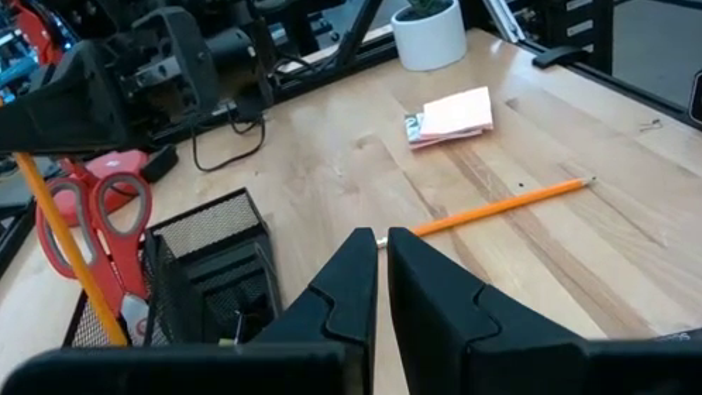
<question>Does the organizer at pixel (206, 257) sit on the left-hand side of the gripper in this picture?
Options: Yes | No</question>
<answer>Yes</answer>
<question>Do you know how far the fingertips are from the orange pencil at pixel (573, 185)?
Options: 18.2 centimetres | 10.6 centimetres | 31.5 centimetres | 6.1 centimetres</question>
<answer>31.5 centimetres</answer>
<question>For this image, determine the depth of the organizer at pixel (206, 257).
Options: 44.7 centimetres | 97.3 centimetres | 9.4 centimetres | 20.5 centimetres</question>
<answer>44.7 centimetres</answer>
